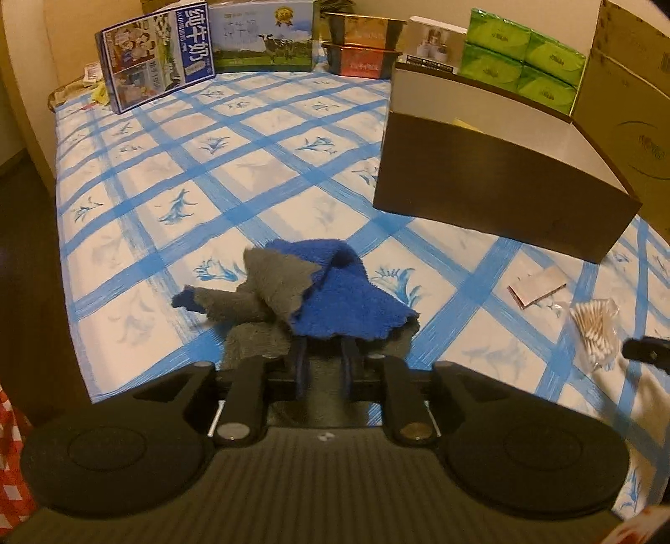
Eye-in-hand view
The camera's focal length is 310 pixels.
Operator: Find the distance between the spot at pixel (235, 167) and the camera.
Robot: about 38.8 centimeters
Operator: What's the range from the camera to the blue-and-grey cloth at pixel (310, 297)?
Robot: about 16.9 centimeters
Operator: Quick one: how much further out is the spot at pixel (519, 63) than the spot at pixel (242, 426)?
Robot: about 38.3 centimeters
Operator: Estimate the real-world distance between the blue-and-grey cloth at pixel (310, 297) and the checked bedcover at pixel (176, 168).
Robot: about 33.5 centimeters
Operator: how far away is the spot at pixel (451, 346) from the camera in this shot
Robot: about 24.1 centimeters
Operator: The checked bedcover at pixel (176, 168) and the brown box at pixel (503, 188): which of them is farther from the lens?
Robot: the checked bedcover
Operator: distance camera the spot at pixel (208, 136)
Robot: about 45.0 centimeters
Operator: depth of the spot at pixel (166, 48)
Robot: about 53.1 centimeters
